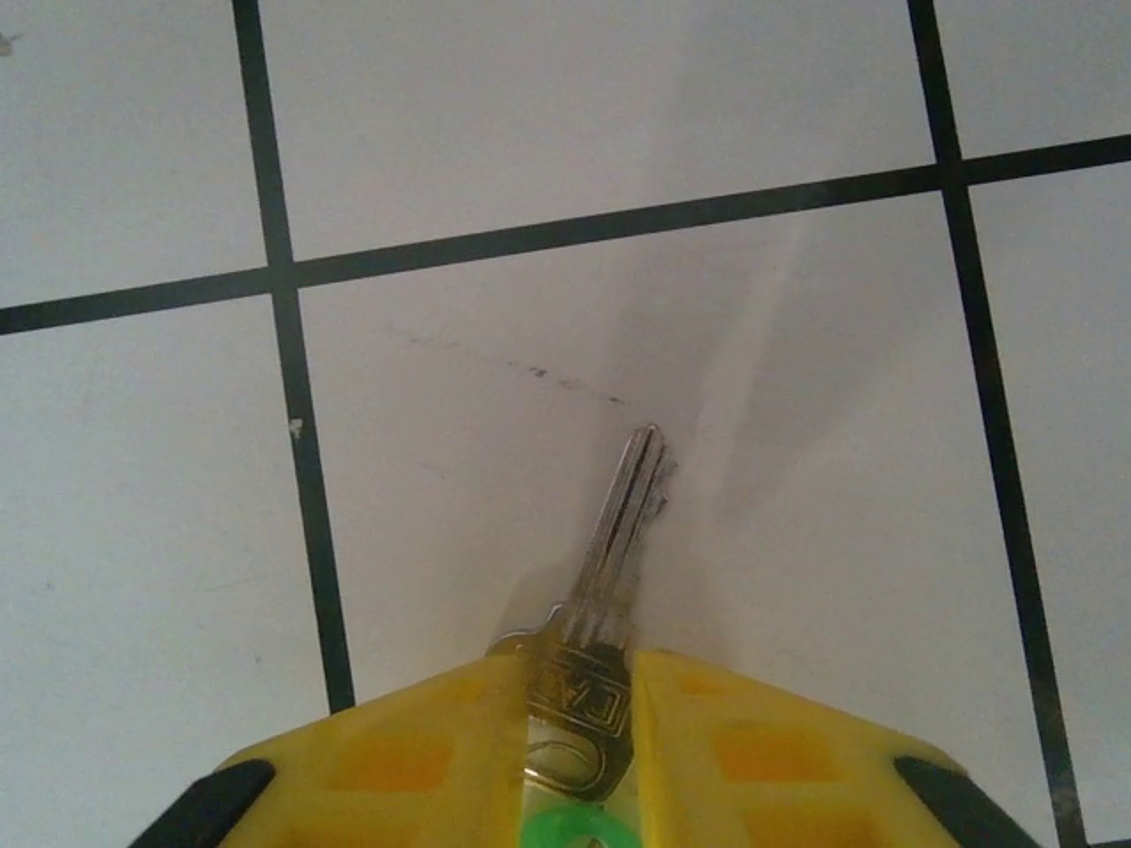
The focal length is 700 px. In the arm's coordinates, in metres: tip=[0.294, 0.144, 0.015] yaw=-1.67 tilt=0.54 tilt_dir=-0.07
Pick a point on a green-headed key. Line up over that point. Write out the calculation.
Green-headed key: pixel (622, 520)
Spot straight below the gripper: (580, 679)
Offset right in the image ≈ 0.006 m
Offset up in the image ≈ 0.022 m
Image right, in the arm's axes = (cos(yaw), sin(yaw)) = (cos(-1.67), sin(-1.67)) = (-0.099, -0.995)
Image up, in the arm's axes = (-sin(yaw), cos(yaw)) = (0.995, -0.099)
Move = offset right · image right + offset up · image up = 0.006 · (-0.099, -0.995) + 0.022 · (0.995, -0.099) = (0.021, -0.008) m
Target = tip + move = (0.294, 0.144) + (0.021, -0.008) = (0.315, 0.136) m
Distance to move = √(0.021² + (-0.008)²) = 0.022 m
Lined up before the move (within 0.02 m)? 0.022 ≥ 0.02, so no
